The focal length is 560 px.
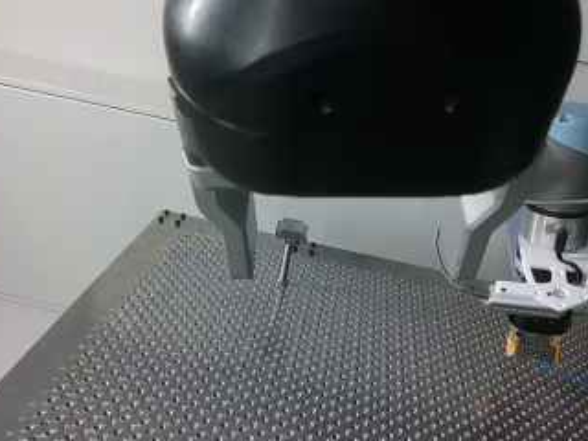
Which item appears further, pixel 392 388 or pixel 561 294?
pixel 392 388

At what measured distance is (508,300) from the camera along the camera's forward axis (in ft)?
1.952

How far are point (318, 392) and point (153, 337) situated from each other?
219mm

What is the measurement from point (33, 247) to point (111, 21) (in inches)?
27.03

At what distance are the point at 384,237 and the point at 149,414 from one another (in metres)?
0.932

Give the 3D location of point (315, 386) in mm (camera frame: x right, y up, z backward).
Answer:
(26, -202, -671)

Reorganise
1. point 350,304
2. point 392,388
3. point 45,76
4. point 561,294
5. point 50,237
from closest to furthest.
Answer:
point 561,294 → point 392,388 → point 350,304 → point 45,76 → point 50,237

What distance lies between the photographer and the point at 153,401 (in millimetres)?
609

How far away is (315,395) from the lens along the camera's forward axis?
2.150 ft

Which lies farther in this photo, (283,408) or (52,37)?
(52,37)

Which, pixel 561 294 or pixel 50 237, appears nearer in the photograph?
pixel 561 294

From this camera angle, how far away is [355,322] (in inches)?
31.72

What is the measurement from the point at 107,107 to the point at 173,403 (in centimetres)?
101.8

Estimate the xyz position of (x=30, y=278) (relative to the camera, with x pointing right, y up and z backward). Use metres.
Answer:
(-0.796, -0.176, -1.715)

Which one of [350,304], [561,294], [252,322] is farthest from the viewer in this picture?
[350,304]

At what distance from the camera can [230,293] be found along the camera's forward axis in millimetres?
821

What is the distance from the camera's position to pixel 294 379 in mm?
676

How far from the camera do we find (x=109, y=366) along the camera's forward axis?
0.646 metres

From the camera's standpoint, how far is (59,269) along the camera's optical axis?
1.682 metres

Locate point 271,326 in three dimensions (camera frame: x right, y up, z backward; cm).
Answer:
(-3.2, -14.6, -76.6)

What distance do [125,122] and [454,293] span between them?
3.108 feet

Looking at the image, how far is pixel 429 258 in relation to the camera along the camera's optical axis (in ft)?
4.670

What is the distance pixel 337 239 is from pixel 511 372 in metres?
0.732
